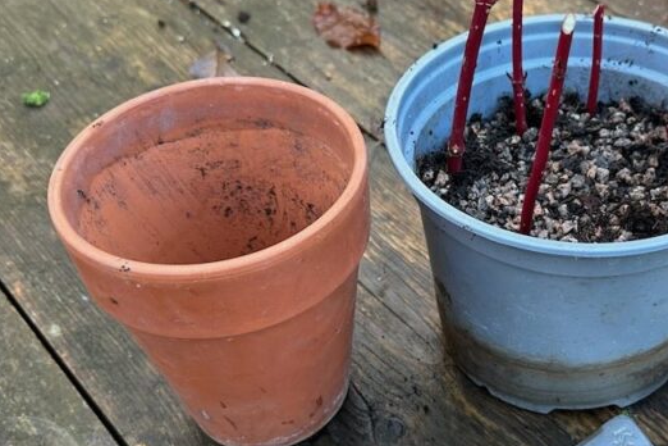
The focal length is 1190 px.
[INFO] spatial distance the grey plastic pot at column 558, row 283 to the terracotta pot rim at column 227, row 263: 14.2 centimetres
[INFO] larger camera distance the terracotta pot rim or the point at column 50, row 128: The point at column 50, row 128
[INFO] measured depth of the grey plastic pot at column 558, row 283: 51.3 centimetres
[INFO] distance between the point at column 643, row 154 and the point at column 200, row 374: 23.7 centimetres
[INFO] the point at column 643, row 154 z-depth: 58.9 centimetres
